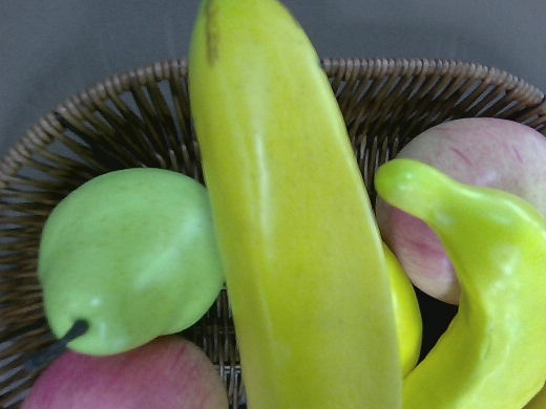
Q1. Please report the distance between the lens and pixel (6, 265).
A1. 0.206m, roughly.

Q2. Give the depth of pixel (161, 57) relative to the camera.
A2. Its depth is about 0.223m.

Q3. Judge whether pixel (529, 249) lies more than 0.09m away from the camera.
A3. Yes

